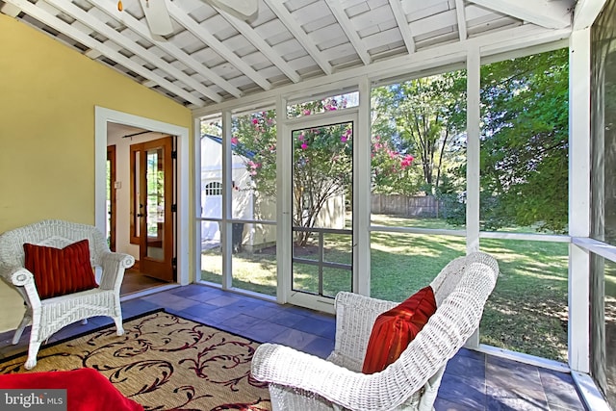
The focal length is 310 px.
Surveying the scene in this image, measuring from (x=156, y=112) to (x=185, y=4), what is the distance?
1.81m

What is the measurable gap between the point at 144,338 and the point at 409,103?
322cm

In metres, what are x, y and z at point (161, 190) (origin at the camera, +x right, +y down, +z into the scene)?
(-2.20, -0.23, 4.68)

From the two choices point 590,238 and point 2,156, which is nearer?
point 590,238

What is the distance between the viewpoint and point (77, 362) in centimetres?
231

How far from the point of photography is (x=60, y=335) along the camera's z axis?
9.09 ft

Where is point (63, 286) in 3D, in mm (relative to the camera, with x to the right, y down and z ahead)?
(-2052, 677, 2615)

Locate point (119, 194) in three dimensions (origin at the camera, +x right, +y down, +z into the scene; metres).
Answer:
(-3.39, -0.19, 5.62)

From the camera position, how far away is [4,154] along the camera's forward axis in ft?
9.44

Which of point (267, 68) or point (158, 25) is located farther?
point (267, 68)

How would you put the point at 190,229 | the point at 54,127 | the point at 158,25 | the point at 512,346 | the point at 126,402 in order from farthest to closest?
the point at 190,229, the point at 54,127, the point at 512,346, the point at 158,25, the point at 126,402

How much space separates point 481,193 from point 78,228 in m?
3.76

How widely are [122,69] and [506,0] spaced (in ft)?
12.8

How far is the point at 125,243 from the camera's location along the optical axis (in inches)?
218

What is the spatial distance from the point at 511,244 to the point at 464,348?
0.96m

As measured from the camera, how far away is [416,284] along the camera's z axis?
9.66ft

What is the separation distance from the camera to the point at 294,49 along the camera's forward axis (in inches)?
121

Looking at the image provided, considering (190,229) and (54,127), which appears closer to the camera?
(54,127)

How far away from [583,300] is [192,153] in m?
4.53

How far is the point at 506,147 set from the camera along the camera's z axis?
2.54 metres

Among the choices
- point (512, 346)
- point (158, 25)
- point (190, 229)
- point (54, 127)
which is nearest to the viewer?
point (158, 25)

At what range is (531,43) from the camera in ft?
7.86

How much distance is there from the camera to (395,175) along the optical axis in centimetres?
304
